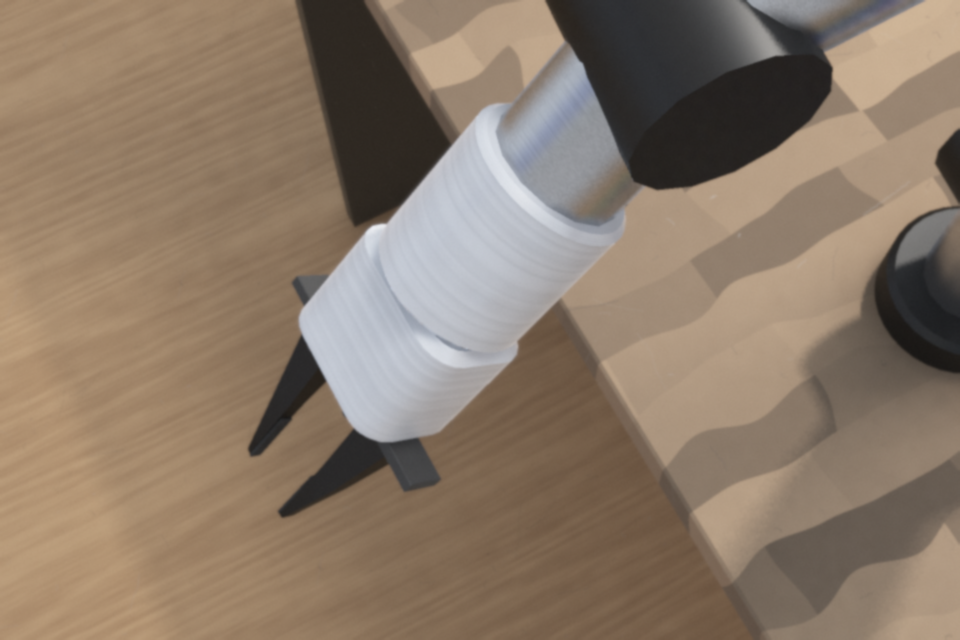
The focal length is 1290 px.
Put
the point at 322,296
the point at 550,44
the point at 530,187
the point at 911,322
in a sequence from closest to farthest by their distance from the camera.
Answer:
the point at 530,187, the point at 322,296, the point at 911,322, the point at 550,44

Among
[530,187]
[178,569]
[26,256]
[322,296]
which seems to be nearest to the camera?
[530,187]

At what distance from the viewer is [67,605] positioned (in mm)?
1322

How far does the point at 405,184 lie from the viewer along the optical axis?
1456mm

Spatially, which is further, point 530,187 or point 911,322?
point 911,322

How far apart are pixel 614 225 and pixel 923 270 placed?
33.8cm

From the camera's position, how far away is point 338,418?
139.4cm

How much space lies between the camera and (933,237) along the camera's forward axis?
0.756 m

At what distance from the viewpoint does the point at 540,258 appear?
1.531 feet

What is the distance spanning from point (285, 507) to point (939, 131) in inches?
19.36

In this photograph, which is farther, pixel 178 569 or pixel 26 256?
pixel 26 256

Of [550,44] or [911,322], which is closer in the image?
[911,322]

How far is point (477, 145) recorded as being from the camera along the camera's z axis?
1.523 ft

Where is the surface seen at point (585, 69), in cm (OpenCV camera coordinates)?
(3.6, -8.5, 43.6)

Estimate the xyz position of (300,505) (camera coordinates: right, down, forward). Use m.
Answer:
(-0.082, 0.085, 0.588)

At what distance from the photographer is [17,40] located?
5.222 ft

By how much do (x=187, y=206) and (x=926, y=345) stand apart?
0.975 m

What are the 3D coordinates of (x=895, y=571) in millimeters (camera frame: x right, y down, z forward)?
(231, 140, 716)

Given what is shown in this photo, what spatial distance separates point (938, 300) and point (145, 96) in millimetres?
1087

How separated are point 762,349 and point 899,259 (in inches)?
3.71

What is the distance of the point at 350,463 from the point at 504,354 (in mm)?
91

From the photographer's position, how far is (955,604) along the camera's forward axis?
709mm

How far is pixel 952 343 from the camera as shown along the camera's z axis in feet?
2.398
